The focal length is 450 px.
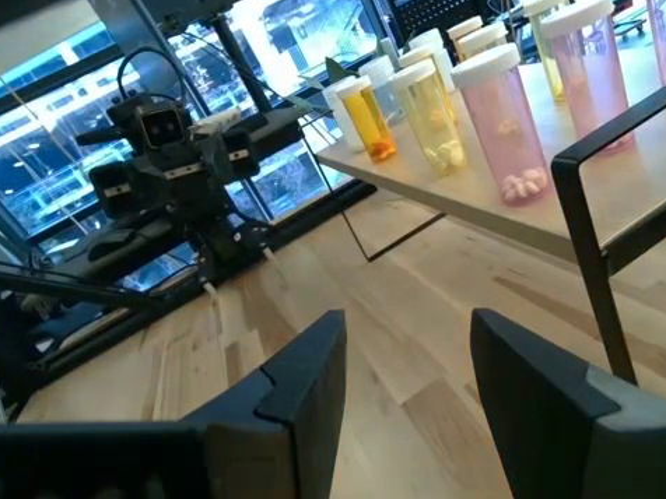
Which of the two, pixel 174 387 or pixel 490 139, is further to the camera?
pixel 174 387

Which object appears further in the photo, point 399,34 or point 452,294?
point 399,34

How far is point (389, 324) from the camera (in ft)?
1.38

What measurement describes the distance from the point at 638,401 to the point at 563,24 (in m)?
0.19

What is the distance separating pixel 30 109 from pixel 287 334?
11.559 ft

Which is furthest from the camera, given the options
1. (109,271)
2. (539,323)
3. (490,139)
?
(109,271)

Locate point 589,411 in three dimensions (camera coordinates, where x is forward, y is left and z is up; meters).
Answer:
(0.058, -0.034, -0.022)

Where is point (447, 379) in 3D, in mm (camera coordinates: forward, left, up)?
(328, -84, -96)

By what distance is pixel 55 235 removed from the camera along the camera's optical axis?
3.39 metres

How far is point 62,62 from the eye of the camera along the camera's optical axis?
3277 mm

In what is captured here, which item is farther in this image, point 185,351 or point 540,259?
point 185,351

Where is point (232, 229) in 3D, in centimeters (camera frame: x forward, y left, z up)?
(75.3, 16.0, 3.2)

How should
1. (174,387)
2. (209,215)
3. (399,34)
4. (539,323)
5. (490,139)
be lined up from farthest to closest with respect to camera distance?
(399,34) > (209,215) > (174,387) > (539,323) > (490,139)

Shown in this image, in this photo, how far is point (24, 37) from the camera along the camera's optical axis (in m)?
3.17

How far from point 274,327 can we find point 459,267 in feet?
0.72

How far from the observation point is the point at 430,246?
51.4 centimetres

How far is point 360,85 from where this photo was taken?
1.059ft

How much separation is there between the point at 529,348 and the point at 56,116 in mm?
3876

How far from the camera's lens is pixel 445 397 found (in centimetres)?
31.5

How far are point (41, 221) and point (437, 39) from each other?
11.849 feet

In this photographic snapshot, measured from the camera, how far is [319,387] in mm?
74

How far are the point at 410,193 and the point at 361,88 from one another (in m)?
0.10

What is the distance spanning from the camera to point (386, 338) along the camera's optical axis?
40.5 cm
